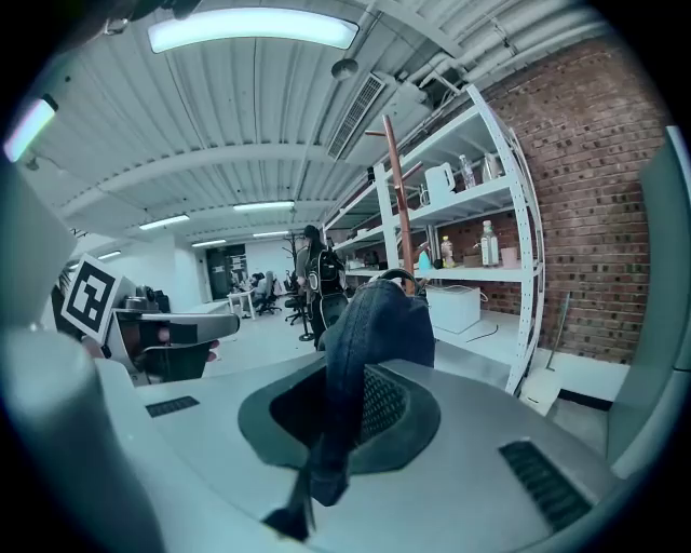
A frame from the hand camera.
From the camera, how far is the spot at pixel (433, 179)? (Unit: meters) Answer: I'd say 0.89 m.
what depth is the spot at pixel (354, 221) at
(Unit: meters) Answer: 2.81 m.
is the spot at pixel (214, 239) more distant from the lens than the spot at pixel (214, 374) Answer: yes
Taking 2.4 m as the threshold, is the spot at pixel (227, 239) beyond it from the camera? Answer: yes
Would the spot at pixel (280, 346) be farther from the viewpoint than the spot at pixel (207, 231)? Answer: no
